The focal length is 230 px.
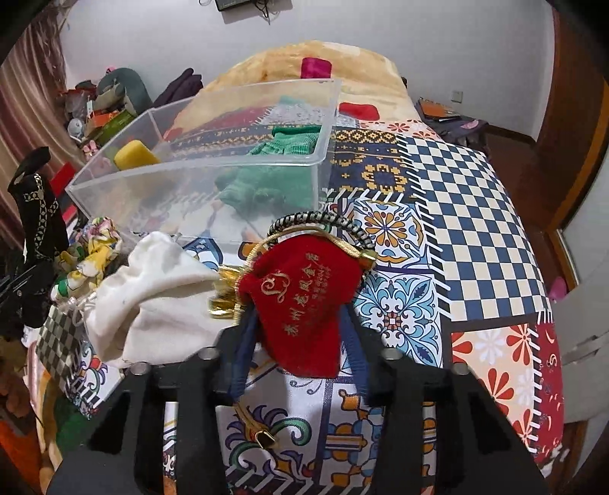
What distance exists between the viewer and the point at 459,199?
17.3 centimetres

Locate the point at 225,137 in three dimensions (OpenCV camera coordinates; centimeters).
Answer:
(-9.4, -15.0, 27.0)

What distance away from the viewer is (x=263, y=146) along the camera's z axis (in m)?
0.198

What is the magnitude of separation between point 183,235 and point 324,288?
13.2 cm

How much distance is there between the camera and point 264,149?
0.194 meters

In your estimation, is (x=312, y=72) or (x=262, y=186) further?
(x=312, y=72)

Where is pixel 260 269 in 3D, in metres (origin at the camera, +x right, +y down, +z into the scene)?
(-0.019, 0.008, 0.117)

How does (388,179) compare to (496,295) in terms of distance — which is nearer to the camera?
(496,295)

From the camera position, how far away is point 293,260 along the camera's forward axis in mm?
116

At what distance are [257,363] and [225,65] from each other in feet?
5.478

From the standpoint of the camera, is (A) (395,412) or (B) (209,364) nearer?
(A) (395,412)

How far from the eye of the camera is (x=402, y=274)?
0.141 metres

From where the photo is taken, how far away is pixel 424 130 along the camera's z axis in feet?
1.109

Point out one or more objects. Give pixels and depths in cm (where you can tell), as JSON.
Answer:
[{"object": "yellow sponge", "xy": [135, 154], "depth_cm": 17.3}, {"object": "clear bin", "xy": [213, 167]}, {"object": "red velvet pouch", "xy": [304, 297], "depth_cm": 11.2}, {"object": "green garment", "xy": [274, 171], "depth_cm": 10.6}, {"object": "cream drawstring bag", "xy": [160, 304], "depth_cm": 11.5}, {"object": "bedspread", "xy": [456, 213], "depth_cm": 16.4}]

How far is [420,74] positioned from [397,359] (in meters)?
1.657

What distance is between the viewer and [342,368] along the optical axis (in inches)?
4.37

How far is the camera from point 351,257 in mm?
126

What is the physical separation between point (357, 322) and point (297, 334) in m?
0.031
